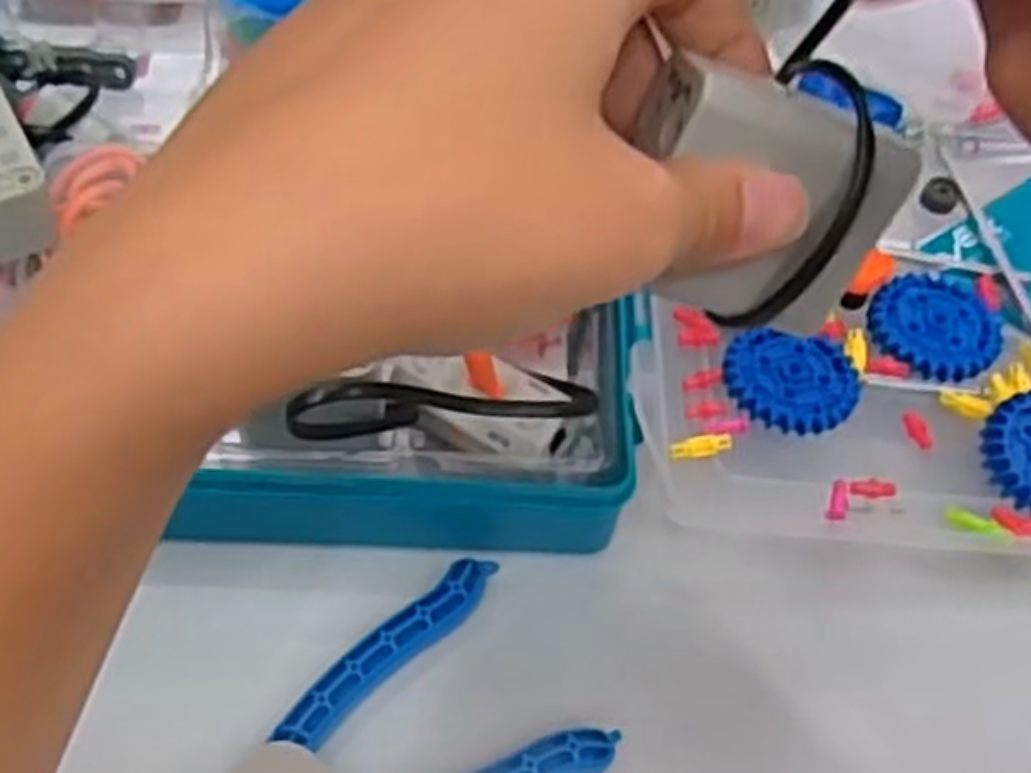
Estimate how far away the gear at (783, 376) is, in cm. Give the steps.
Edge pixels: (722, 382), (862, 382)
Real size ~ 4.2 cm
Size in pixels = 862 - 722 = 140 px
Focal length ~ 1180 px
Distance = focal length * real size / size in pixels = 1180 * 4.2 / 140 = 35.4 cm
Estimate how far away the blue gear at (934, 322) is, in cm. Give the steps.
Edge pixels: (866, 328), (1002, 328)
Real size ~ 4.3 cm
Size in pixels = 1002 - 866 = 136 px
Distance = focal length * real size / size in pixels = 1180 * 4.3 / 136 = 37.3 cm
